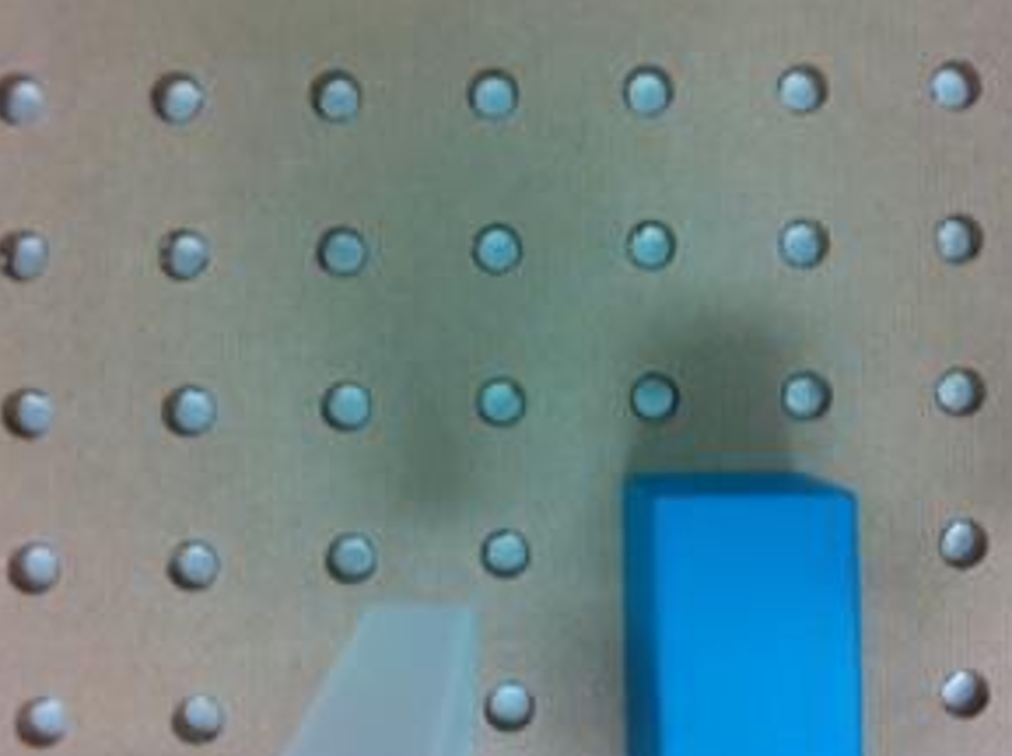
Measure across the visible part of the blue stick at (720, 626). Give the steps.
Real span ≈ 3.5 cm
Opposite edges: (628, 626), (859, 626)
Span in the image = 859 - 628 = 231 px
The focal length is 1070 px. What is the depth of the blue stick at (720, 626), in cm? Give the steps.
Distance = focal length * real span / span in the image = 1070 * 3.5 / 231 = 16.2 cm
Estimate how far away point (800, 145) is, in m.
0.177
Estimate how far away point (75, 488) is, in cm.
17.4
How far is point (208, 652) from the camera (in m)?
0.175
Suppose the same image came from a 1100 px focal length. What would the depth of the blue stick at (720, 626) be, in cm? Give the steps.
Distance = focal length * real span / span in the image = 1100 * 3.5 / 231 = 16.7 cm
